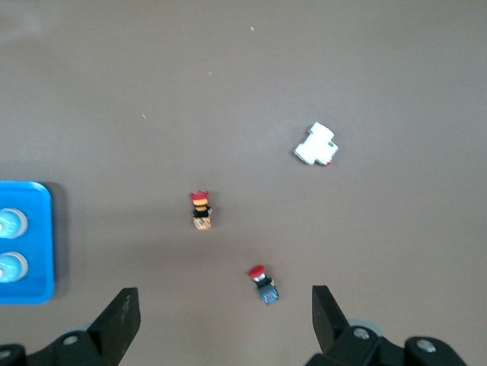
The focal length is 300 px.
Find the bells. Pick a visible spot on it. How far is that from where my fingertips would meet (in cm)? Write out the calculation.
Where the fingertips would meet: at (225, 291), depth ≈ 16.4 cm
Bells: at (11, 223), depth ≈ 60.8 cm
Ahead = object depth - fingertip depth = 60.8 - 16.4 = 44.4 cm
Right of the fingertips ≈ -47.6 cm
Down from the fingertips ≈ 2.3 cm
Straight-line distance = √(ahead² + right² + down²) = √(44.4² + (-47.6)² + 2.3²) = 65.1 cm
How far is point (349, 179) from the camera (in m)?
0.638
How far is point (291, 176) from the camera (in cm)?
63.9
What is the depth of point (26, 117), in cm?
62.8
